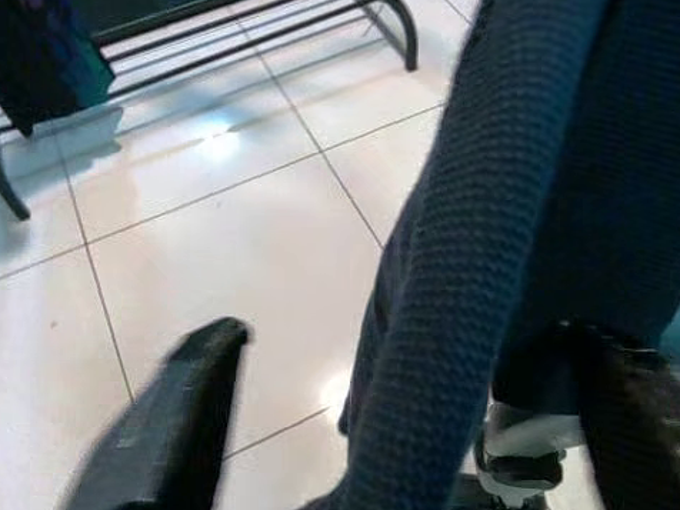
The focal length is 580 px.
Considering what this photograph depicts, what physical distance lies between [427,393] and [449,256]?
0.051 ft

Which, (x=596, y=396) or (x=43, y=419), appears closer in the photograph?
(x=596, y=396)

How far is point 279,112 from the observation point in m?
1.174

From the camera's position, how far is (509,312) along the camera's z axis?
64 mm

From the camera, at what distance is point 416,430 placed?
0.063 metres

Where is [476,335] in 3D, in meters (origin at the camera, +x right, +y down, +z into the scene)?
(0.015, 0.009, 0.063)

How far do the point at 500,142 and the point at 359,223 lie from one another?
38.33 inches

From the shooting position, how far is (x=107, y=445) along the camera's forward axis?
75 millimetres

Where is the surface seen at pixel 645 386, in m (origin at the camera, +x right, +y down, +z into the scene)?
(0.043, 0.019, 0.080)

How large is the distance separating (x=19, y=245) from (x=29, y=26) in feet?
1.175

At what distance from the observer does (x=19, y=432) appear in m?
0.864

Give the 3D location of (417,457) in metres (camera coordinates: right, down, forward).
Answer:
(0.009, 0.022, 0.063)

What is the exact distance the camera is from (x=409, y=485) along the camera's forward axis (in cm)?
6.3

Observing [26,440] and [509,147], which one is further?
[26,440]

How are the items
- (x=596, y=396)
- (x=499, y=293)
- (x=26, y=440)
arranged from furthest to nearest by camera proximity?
1. (x=26, y=440)
2. (x=596, y=396)
3. (x=499, y=293)

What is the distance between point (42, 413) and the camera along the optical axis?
0.877 meters

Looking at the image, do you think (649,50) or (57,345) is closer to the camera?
(649,50)

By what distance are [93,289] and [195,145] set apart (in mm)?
339

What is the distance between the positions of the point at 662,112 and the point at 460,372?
5.1 cm

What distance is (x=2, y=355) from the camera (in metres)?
0.913

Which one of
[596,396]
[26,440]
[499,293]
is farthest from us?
[26,440]

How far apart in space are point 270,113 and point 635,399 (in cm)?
114.9

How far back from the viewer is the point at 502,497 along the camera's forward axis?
1.881 ft
